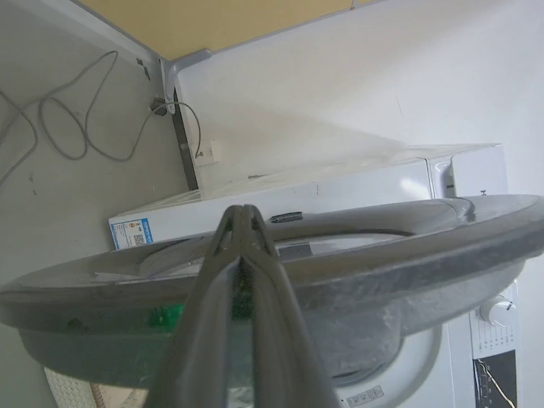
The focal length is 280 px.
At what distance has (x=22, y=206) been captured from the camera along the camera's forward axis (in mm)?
487

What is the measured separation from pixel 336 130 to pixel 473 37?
1.837 ft

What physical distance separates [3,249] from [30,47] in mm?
444

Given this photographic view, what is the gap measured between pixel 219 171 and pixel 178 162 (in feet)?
0.597

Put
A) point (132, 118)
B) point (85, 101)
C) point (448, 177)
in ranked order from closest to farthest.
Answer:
point (448, 177), point (85, 101), point (132, 118)

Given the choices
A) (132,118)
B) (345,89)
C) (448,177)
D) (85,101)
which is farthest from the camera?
(345,89)

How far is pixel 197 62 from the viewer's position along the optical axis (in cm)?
101.6

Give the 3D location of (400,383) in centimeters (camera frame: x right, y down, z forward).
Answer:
(26.3, 36.8, 59.0)

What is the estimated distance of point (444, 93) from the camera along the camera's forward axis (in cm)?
102.2

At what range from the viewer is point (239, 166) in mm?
1152

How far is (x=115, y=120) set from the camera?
765 millimetres

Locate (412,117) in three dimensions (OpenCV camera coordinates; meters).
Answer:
(0.508, -0.316, 1.039)

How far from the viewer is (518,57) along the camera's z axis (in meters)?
0.968

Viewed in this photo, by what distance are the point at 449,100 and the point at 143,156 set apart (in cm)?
108.5

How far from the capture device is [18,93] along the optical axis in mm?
506

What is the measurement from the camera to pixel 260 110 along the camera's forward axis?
1.110 metres

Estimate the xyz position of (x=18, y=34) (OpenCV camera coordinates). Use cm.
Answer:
(-54.5, -36.7, 51.7)

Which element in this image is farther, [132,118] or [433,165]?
[132,118]

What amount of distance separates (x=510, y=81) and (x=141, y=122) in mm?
1279

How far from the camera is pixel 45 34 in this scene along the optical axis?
1.904 ft

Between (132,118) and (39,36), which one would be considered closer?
(39,36)

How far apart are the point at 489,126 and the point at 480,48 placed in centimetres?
27.2
